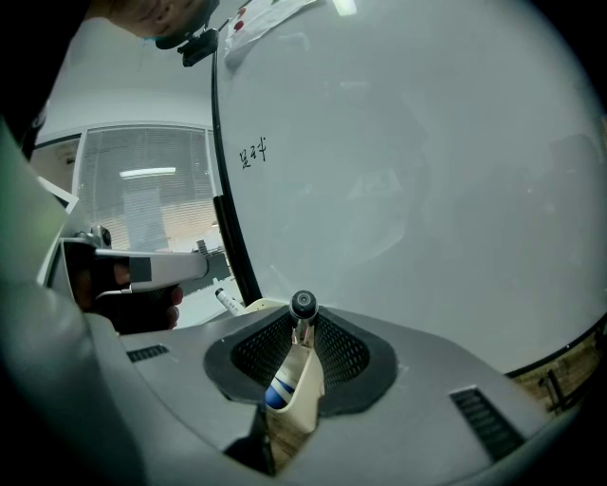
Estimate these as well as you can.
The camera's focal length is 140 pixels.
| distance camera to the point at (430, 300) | 9 cm. |
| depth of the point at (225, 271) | 125 cm. |
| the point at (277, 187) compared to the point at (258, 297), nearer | The point at (277, 187). |
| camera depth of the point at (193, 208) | 112 cm. |
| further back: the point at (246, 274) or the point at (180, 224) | The point at (180, 224). |
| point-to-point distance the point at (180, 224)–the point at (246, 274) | 132 cm. |
